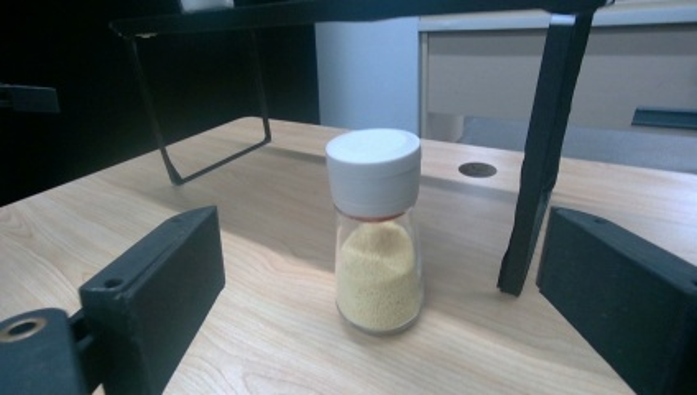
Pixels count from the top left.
A ruler laid along the jar at (373,155) would read about 15.9 centimeters.
In this image, the depth of the jar at (373,155) is roughly 22.8 centimeters.
The width across the jar at (373,155) works out to 5.8 centimeters.
